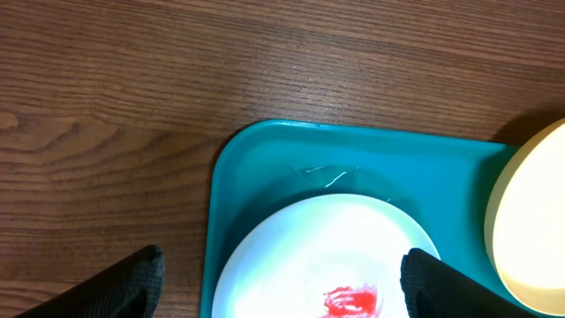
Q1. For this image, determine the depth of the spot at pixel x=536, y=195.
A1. ~24.6 cm

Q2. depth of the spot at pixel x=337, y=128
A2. ~21.4 cm

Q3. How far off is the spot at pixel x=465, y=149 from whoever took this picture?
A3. ~23.6 cm

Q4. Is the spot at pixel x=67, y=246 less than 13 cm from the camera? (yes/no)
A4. no

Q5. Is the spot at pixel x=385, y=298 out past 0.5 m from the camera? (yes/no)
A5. no

